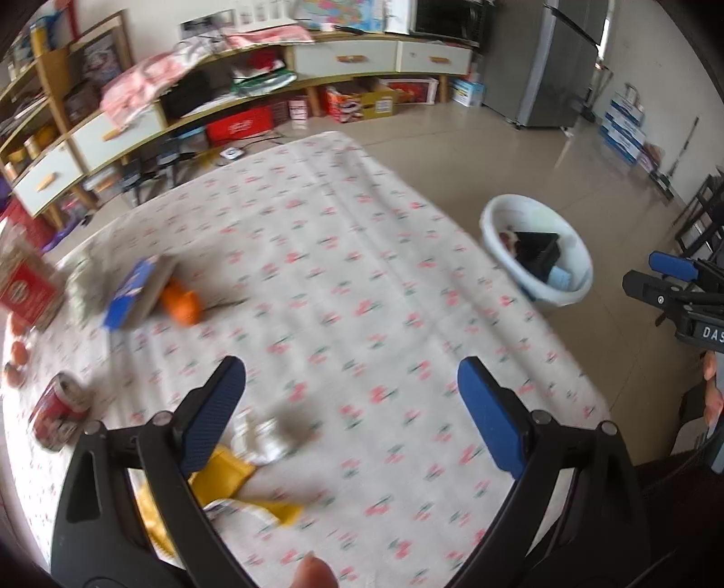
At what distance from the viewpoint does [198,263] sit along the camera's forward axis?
264mm

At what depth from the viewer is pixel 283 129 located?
3.397 feet

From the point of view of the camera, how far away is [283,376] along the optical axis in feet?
0.677

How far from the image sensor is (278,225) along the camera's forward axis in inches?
11.44

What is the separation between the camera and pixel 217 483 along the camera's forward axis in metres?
0.149

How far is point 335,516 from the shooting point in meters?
0.147

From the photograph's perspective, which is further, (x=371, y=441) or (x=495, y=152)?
(x=495, y=152)

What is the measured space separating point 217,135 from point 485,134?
1.221 metres

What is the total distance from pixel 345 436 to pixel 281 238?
19.8 centimetres

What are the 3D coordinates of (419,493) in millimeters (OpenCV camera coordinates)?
(50, 151, 155)

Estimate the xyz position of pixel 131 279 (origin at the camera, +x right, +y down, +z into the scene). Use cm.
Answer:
(-22.9, -0.6, 22.6)

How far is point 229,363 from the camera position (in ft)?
0.329

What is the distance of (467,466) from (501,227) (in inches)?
14.31

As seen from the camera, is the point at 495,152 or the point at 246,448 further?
the point at 495,152

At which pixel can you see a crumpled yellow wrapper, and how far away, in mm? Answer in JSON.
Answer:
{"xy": [235, 479], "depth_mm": 155}

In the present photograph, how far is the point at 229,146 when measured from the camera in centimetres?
96.6

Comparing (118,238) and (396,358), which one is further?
(118,238)

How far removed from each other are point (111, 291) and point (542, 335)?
476mm
